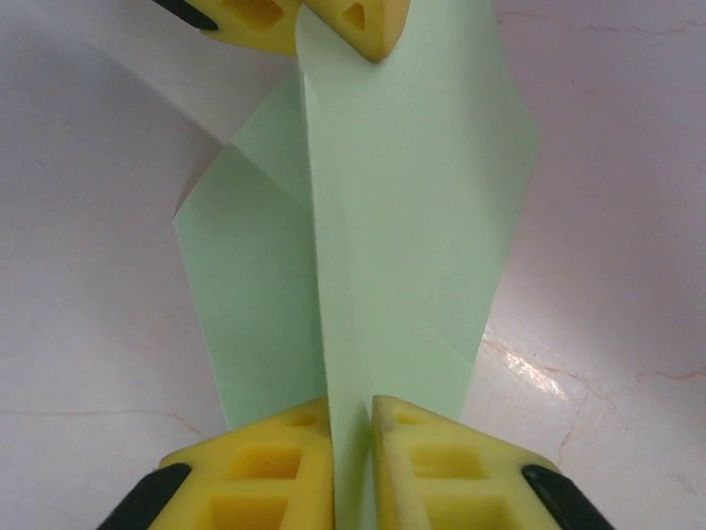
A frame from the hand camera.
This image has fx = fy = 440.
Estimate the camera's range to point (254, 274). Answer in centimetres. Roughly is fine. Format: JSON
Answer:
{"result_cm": 13}
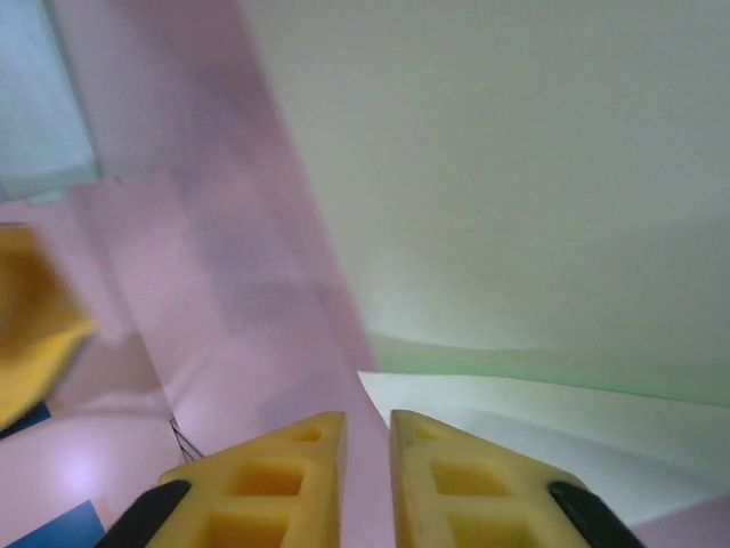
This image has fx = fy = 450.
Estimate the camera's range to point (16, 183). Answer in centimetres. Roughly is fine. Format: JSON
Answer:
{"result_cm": 38}
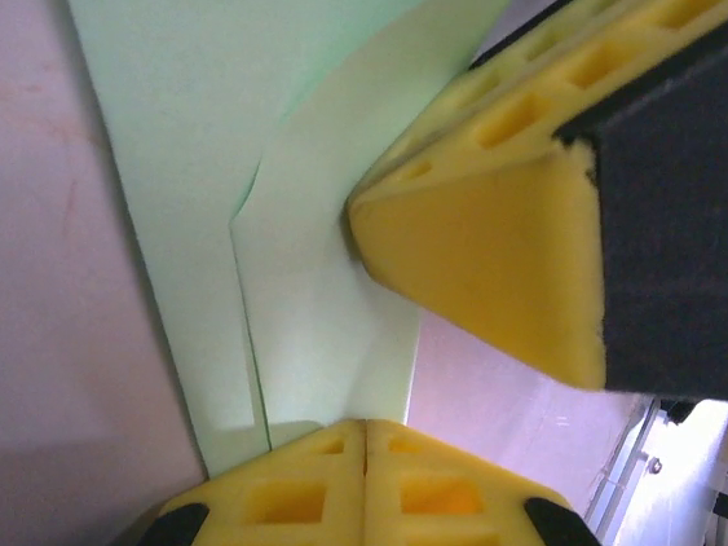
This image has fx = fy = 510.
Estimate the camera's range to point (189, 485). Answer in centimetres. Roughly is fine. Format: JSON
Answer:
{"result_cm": 7}
